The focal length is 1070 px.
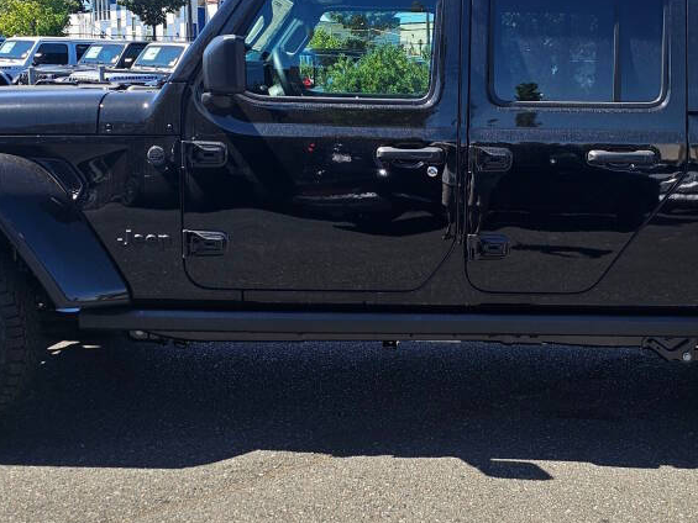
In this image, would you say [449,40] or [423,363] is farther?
[423,363]

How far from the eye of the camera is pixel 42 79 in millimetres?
23285

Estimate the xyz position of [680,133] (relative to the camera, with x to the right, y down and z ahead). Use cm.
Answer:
(124, -48, 391)

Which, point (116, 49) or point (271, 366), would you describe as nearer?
point (271, 366)

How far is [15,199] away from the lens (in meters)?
4.16

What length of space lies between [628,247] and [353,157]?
1.09 metres

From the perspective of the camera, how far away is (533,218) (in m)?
3.99

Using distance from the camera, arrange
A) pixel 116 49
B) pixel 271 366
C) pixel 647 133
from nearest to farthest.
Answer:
pixel 647 133 < pixel 271 366 < pixel 116 49

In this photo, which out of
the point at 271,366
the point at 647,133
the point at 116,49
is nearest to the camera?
the point at 647,133

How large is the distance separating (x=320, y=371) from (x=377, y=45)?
1889 millimetres

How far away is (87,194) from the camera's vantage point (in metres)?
4.22

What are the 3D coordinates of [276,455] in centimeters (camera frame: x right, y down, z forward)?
(-27, 76, 429)

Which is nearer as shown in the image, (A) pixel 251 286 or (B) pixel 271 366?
(A) pixel 251 286

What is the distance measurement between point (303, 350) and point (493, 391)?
1.19m

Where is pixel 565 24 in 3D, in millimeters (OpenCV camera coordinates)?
(830, -916, 4035)

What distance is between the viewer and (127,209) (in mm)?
4207

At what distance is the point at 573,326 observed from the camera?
13.2 feet

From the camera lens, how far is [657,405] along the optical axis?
4843mm

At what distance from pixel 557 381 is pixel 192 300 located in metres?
1.90

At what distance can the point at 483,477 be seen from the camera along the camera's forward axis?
4.00 metres

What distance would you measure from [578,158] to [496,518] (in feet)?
4.40

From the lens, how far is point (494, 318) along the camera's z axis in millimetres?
4098

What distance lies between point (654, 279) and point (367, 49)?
4.64 ft
